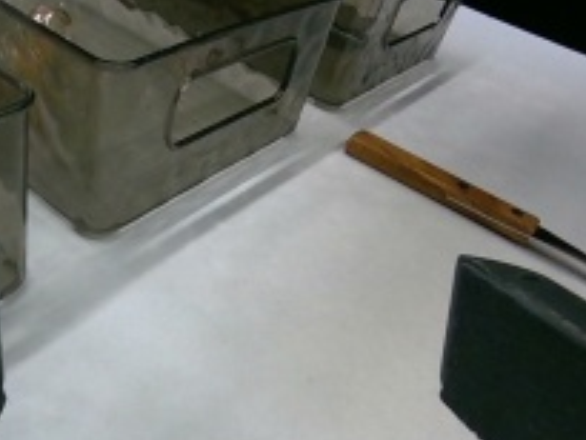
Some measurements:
How far do you reckon the spot at 272,244 is from the spot at 98,107?
A: 7.9 inches
B: 1.0 inches
C: 1.9 inches
D: 3.9 inches
D

how far is it the spot at 155,152 to the spot at 461,87
A: 10.8 inches
B: 5.1 inches
A

What's the range from the camera to the spot at 10,324?
A: 20.4 inches
B: 12.5 inches
C: 7.7 inches
D: 4.8 inches
C

